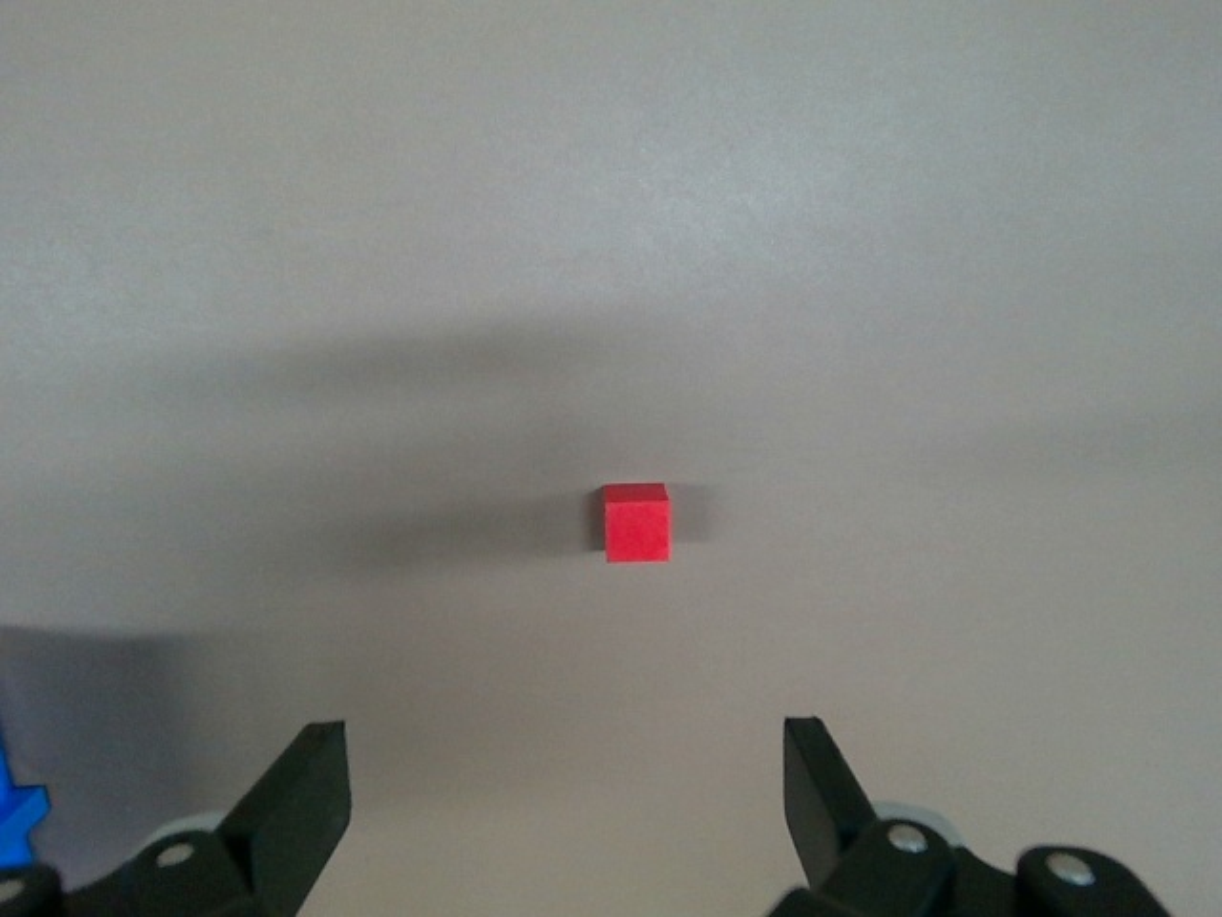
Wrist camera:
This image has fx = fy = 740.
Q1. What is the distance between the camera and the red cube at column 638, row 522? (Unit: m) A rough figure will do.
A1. Somewhere near 0.40 m.

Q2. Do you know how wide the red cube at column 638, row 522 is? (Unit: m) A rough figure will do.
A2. Roughly 0.04 m.

